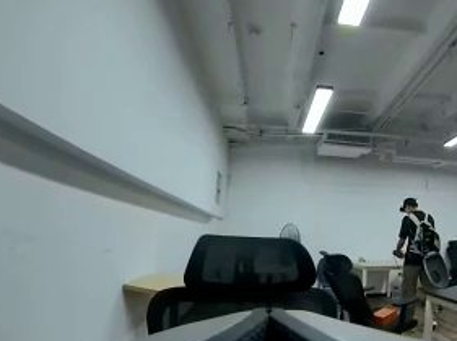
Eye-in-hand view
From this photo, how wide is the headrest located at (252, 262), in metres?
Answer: About 0.168 metres.
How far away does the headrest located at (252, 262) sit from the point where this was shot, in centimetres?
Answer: Depth: 65.6 centimetres.
